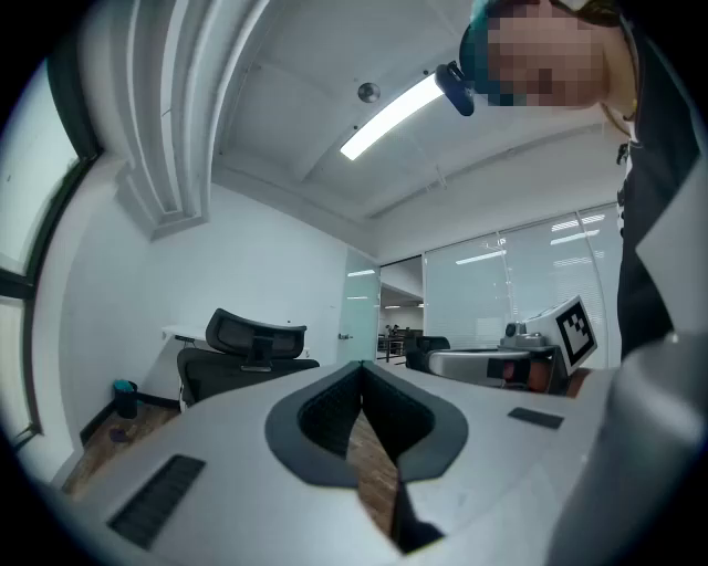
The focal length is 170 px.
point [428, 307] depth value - 2.33 m.
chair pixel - [246, 357]
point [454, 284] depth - 2.13 m.
